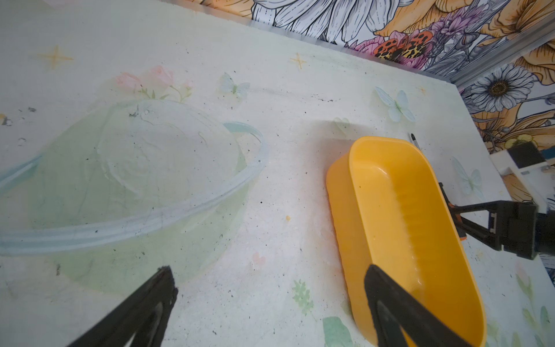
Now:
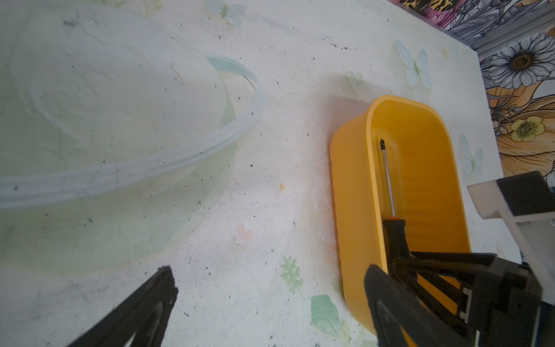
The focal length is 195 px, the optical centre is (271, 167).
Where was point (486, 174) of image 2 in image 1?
[488, 193]
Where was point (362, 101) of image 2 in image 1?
[350, 140]
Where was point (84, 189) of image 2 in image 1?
[139, 230]
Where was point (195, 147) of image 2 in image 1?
[217, 191]
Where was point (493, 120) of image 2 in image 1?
[486, 141]
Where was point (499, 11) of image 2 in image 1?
[464, 52]
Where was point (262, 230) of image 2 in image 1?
[273, 256]
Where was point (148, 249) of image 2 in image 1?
[184, 275]
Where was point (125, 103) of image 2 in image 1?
[167, 164]
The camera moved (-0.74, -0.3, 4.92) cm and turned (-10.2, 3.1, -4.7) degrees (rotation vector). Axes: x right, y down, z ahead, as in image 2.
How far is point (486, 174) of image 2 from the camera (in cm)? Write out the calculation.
Match in image 1: (488, 193)
Lens distortion: small
Corrected for the turn = (488, 193) rotated by (10.2, -3.1, 4.7) degrees = (462, 174)
Parallax in x = 462 - 486 = -24 px
Pixels from centre = 462 - 271 = 191 px
Depth = (focal length × move right - pixels from centre × move ahead) / parallax = (195 × (-0.74) - 191 × 4.92) / (-24) = (-144.3 - 939.72) / (-24) = -1084.02 / (-24) = 45.2 cm
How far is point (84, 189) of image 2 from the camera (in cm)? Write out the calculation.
Match in image 1: (139, 230)
Lens distortion: small
Corrected for the turn = (139, 230) rotated by (10.2, -3.1, 4.7) degrees = (125, 184)
Parallax in x = 125 - 84 = 41 px
Pixels from centre = 125 - 271 = -146 px
Depth = (focal length × move right - pixels from centre × move ahead) / parallax = (195 × (-0.74) - (-146) × 4.92) / 41 = (-144.3 - (-718.32)) / 41 = 574.02 / 41 = 14.0 cm
